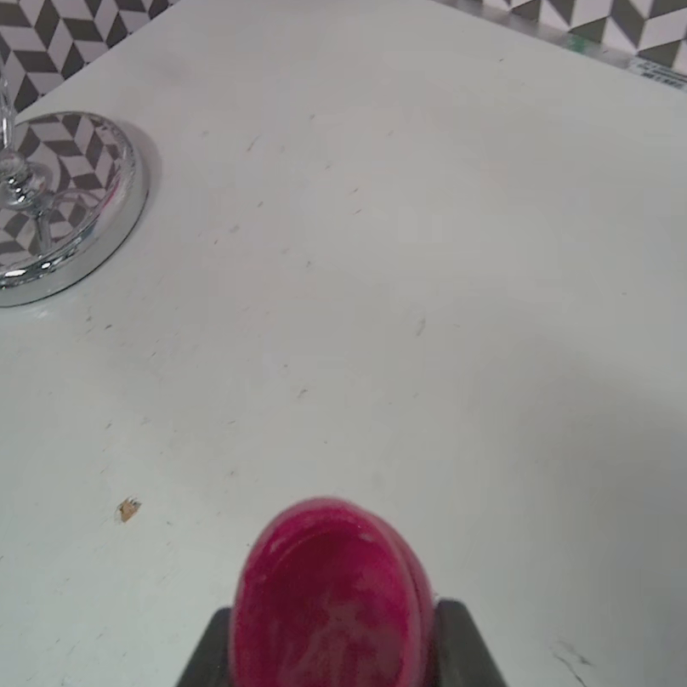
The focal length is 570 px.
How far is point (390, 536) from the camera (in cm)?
9.2
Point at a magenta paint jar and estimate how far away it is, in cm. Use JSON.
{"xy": [339, 557], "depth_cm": 9.5}
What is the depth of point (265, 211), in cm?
36.0
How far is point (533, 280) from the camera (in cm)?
30.0
